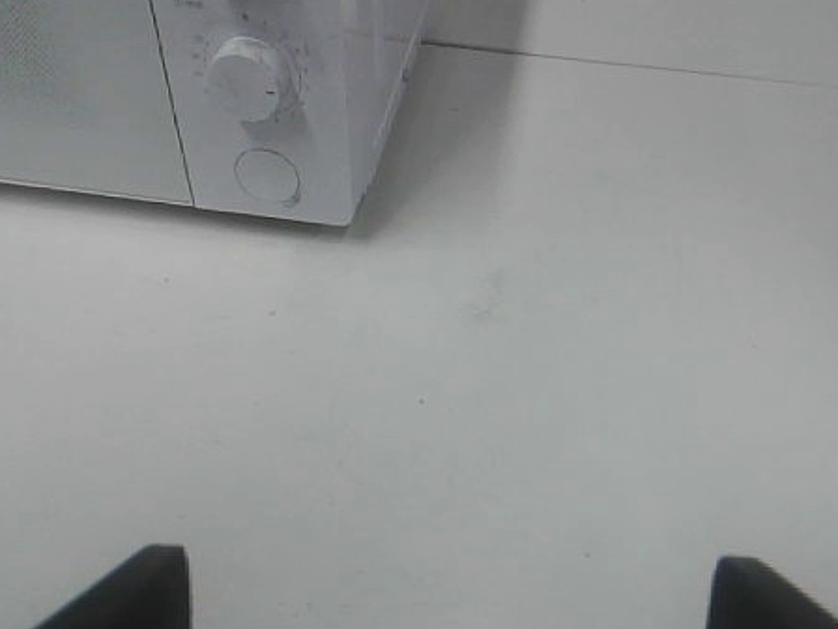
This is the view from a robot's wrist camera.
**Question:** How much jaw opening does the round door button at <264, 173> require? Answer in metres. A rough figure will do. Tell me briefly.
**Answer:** Best guess: 0.03 metres.

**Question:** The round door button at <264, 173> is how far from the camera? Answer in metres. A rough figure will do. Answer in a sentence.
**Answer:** It's 0.51 metres away.

